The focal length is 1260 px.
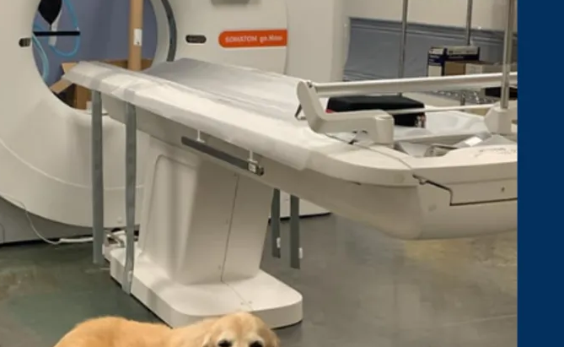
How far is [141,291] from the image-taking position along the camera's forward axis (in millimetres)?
3785

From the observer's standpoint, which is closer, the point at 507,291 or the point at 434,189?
the point at 434,189

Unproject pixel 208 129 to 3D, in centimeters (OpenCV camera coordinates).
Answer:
(-18, -11, 310)

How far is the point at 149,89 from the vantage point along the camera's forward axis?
361 cm

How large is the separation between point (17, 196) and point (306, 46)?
1142 millimetres

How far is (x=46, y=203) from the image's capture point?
14.4ft

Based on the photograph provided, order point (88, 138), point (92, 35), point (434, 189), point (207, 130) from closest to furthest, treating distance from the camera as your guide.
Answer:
point (434, 189) < point (207, 130) < point (88, 138) < point (92, 35)

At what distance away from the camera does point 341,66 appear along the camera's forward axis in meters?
4.15

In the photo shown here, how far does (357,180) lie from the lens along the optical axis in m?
2.50

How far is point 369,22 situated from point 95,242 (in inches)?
42.8

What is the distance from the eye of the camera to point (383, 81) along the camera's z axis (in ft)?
8.56

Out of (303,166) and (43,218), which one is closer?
(303,166)

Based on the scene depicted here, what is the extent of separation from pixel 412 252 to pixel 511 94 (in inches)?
71.3

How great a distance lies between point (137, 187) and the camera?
4.14 meters

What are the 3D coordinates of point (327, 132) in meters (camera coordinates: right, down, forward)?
(0.09, -0.08, 2.65)

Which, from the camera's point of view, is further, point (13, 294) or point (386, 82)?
point (13, 294)

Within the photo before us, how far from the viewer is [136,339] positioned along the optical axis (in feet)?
9.98

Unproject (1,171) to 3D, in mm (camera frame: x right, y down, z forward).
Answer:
(-975, -6, 4343)

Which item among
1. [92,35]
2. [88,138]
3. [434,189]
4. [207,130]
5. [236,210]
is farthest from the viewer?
[92,35]

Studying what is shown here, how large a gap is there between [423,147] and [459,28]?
111 cm

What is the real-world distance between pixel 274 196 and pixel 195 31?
2.96 ft

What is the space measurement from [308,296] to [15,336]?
35.4 inches

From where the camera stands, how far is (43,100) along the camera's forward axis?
432cm
